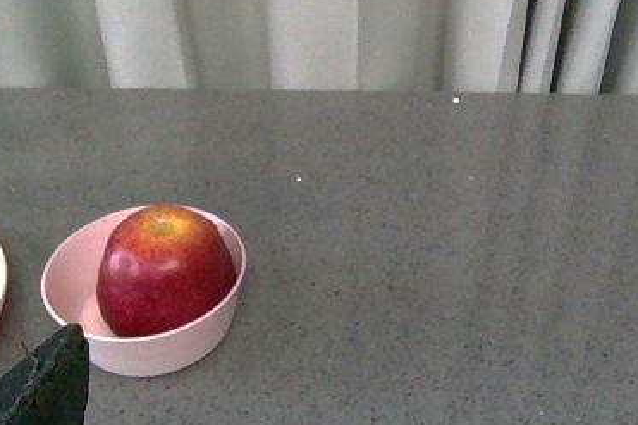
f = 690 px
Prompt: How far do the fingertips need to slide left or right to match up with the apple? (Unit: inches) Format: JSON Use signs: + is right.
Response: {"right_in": -3.5}

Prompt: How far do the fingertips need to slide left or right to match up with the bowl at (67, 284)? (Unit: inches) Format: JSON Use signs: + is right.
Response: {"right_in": -6.3}

